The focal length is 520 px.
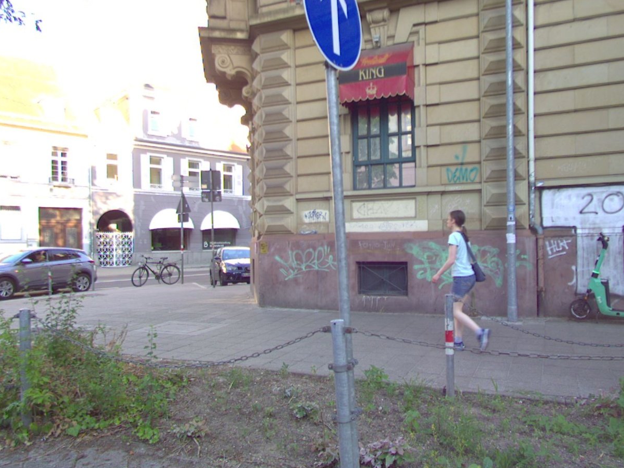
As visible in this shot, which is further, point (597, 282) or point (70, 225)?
point (70, 225)

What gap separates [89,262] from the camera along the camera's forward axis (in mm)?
18787

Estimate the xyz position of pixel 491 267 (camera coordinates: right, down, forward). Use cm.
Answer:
(195, 35, 554)

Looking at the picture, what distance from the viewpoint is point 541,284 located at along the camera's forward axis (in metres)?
7.42

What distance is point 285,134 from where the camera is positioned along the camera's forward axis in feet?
30.3

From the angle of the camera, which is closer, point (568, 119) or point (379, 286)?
point (568, 119)

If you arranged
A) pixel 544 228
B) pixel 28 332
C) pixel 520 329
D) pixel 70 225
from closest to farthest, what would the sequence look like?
pixel 520 329 → pixel 544 228 → pixel 28 332 → pixel 70 225

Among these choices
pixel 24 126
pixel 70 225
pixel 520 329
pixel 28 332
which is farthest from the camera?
pixel 70 225

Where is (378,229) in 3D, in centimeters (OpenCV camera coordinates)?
(112, -7, 858)

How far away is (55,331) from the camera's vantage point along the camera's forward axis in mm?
8067

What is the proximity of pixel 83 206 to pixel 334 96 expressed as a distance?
33402 millimetres

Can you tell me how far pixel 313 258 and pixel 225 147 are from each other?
33.3 metres

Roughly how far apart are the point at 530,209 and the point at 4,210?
3052 centimetres

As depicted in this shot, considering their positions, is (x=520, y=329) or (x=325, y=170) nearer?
(x=520, y=329)

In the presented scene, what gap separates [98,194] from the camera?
1319 inches

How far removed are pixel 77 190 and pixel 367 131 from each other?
2836 centimetres

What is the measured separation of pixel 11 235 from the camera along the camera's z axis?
3030 centimetres

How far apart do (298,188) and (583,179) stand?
4.60 metres

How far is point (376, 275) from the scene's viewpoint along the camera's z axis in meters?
8.69

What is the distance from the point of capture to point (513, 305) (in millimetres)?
7238

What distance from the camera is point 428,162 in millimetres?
8319

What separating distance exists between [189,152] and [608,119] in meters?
33.3

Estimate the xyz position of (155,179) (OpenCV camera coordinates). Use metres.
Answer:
(-11.70, -3.96, 39.30)
